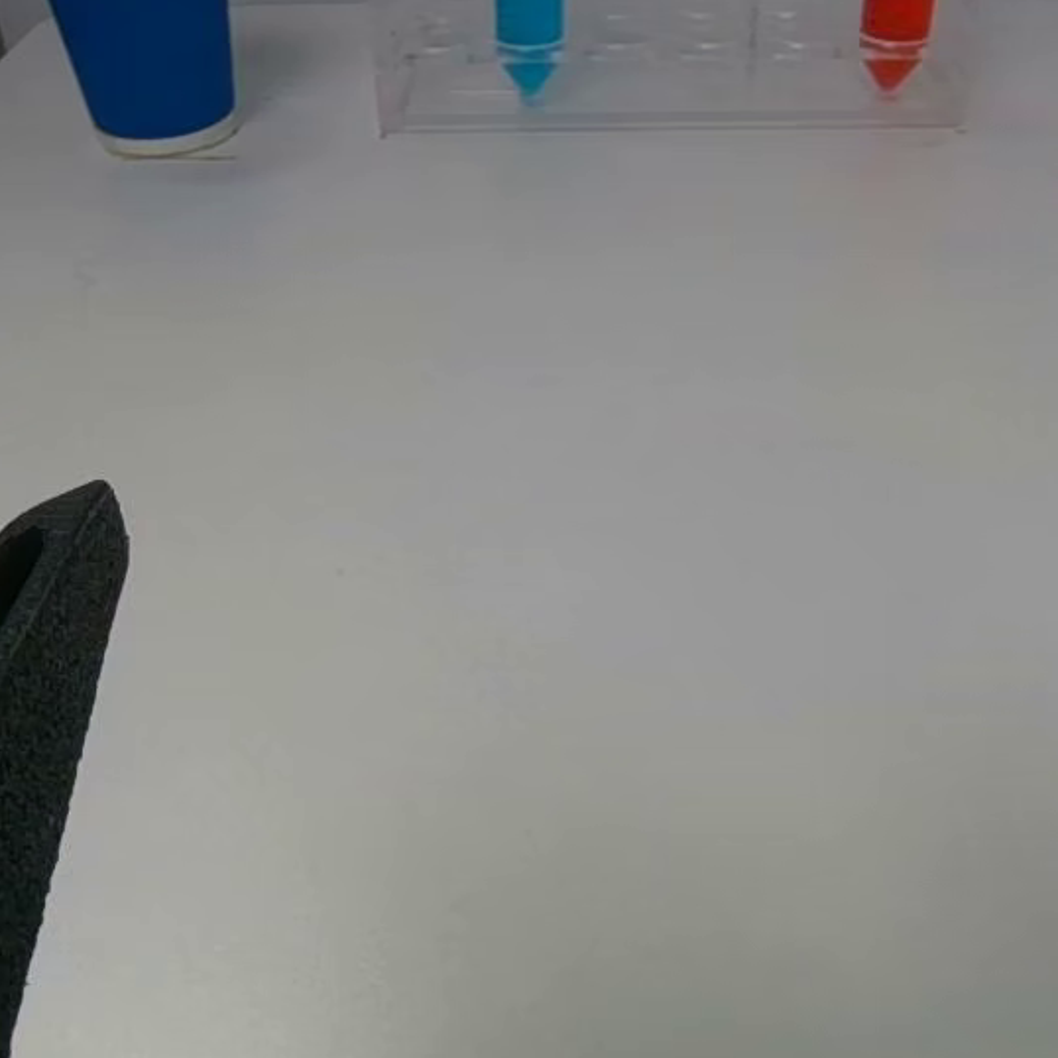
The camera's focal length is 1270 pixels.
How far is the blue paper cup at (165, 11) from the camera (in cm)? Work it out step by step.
Physical span: about 6.5 cm
Opposite edges: (55, 18), (227, 8)
Span in the image = sqrt((227 - 55)^2 + (18 - 8)^2) = 172 px
Depth = focal length * physical span / span in the image = 1270 * 6.5 / 172 = 48.0 cm
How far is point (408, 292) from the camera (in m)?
0.428
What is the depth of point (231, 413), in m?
0.376
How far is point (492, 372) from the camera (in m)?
0.388
